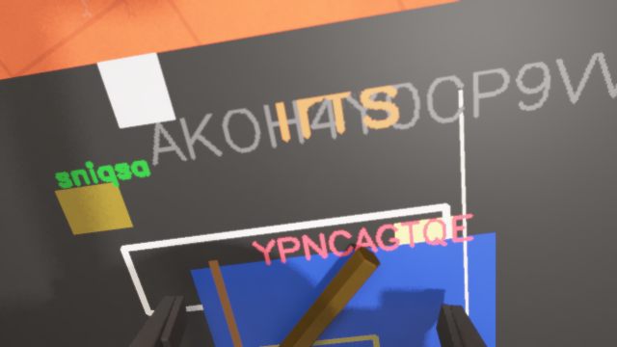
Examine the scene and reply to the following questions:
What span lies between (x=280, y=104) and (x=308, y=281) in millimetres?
60

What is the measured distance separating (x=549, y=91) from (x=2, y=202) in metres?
0.162

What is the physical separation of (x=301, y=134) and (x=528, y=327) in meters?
0.102

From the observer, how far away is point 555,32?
11.0 cm

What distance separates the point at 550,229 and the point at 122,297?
139 mm

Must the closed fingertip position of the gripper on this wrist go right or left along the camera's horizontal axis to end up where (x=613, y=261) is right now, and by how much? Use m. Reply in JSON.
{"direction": "right", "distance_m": 0.094}

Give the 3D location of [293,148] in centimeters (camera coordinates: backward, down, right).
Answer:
(-12.5, -0.7, -0.4)

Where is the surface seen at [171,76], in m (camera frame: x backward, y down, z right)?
(-0.117, -0.026, -0.037)

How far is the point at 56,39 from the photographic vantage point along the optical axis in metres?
0.115

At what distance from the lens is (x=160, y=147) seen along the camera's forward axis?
126 mm

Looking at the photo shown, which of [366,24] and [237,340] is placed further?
[237,340]

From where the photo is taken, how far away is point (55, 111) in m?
0.122

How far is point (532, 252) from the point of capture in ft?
0.446

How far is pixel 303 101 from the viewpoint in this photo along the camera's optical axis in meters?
0.119

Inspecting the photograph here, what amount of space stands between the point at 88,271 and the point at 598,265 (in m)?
0.163

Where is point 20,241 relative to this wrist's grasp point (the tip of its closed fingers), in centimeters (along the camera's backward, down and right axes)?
(-0.1, -2.2, -9.3)

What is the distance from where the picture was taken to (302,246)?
0.138 metres

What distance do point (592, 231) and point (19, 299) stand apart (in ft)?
0.614

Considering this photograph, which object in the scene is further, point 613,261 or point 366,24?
point 613,261

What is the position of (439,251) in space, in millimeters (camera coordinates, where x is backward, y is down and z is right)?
(-137, 24, 41)

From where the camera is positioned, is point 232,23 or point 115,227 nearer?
point 232,23

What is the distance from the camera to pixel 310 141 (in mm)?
123

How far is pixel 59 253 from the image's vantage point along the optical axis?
0.464ft

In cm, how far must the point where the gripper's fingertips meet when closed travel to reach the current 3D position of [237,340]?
3.4
